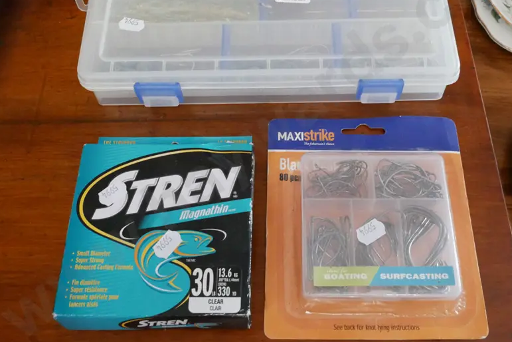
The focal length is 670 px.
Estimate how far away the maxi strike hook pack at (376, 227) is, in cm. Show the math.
Endpoints: (266, 233), (473, 234)
Actual size ≈ 13.7 cm
Size in the image = √((473 - 266)² + (234 - 233)²) = 207 px
Distance from the camera = focal length × actual size / size in the image = 670 × 13.7 / 207 = 44.3 cm
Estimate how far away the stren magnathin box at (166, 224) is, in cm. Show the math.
Endpoints: (66, 235), (251, 235)
Actual size ≈ 12.2 cm
Size in the image = 251 - 66 = 185 px
Distance from the camera = focal length × actual size / size in the image = 670 × 12.2 / 185 = 44.2 cm
